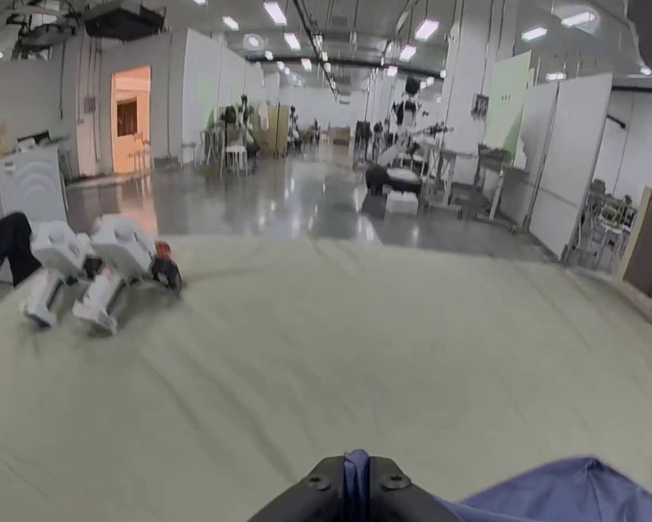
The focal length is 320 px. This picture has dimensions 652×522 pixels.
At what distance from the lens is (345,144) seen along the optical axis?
650.1 centimetres

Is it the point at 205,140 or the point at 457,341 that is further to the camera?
the point at 205,140

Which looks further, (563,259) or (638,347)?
(563,259)

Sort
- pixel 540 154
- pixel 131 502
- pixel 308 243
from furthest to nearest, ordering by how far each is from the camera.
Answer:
pixel 540 154 → pixel 308 243 → pixel 131 502

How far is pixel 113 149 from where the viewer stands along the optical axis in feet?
18.60

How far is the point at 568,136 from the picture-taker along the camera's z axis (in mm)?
2342

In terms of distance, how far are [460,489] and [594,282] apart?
3.156 feet

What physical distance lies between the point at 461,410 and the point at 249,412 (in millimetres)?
272

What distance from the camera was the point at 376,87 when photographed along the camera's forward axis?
6179mm

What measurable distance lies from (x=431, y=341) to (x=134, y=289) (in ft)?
2.00

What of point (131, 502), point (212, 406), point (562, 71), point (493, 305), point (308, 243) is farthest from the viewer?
point (562, 71)

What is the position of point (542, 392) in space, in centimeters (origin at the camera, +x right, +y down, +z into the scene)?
(33.1, 19.0, 38.6)

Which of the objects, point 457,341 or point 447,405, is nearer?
point 447,405

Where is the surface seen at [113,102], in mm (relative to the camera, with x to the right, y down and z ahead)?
(-4435, -3501, 5435)

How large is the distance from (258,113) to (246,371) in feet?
22.59

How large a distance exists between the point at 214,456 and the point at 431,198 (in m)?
4.02

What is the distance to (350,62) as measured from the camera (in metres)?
6.10

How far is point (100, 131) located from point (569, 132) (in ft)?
25.55

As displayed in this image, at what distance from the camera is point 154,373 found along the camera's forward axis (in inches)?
15.70

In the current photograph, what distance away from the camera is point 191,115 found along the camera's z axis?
5.90 metres

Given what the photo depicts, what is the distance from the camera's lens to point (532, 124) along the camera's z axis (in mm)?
3051

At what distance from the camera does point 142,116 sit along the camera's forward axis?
5.71 meters

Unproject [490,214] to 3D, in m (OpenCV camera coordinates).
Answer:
(1.920, -0.620, 3.502)
